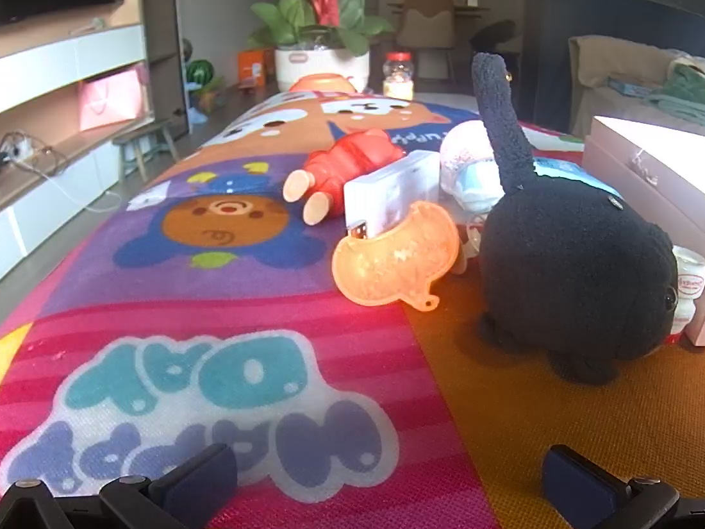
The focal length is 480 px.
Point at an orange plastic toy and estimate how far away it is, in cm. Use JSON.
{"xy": [398, 264], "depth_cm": 21.3}
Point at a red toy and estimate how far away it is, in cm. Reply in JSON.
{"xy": [359, 154], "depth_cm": 28.8}
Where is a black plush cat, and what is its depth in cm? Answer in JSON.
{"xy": [579, 279], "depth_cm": 16.2}
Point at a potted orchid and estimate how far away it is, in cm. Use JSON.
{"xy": [320, 27], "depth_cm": 101.9}
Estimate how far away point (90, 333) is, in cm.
19.7
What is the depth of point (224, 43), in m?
2.965
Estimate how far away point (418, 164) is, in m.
0.261
